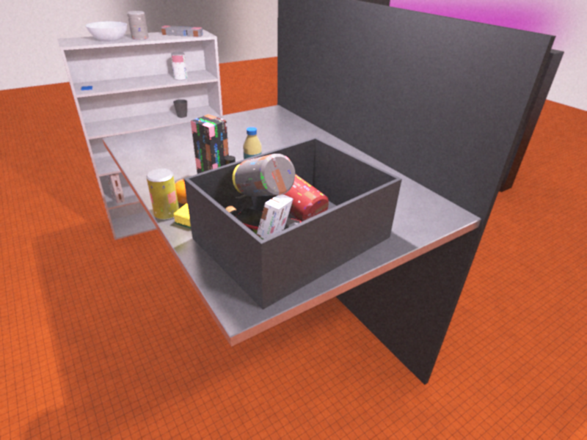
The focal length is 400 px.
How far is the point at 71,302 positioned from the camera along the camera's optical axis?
1839 mm

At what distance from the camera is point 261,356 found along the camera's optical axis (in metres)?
1.627

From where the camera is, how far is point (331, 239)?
33.69 inches

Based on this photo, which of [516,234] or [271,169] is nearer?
[271,169]

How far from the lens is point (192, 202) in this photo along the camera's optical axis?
913 mm

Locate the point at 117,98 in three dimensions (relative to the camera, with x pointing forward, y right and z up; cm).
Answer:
(204.3, -89.8, 61.8)

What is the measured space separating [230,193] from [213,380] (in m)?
0.876

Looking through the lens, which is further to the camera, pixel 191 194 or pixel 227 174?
pixel 227 174

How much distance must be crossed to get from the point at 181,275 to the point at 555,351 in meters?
1.715

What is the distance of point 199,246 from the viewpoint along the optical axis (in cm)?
97.6

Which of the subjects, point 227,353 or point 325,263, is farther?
point 227,353

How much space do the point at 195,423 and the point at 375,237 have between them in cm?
95.4

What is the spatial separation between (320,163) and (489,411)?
3.674 ft

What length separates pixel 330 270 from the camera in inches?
35.92

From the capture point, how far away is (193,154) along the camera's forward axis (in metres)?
1.391

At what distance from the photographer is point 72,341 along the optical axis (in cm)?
166.3

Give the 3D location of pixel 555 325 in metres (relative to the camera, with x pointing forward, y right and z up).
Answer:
(1.806, 1.177, -0.474)
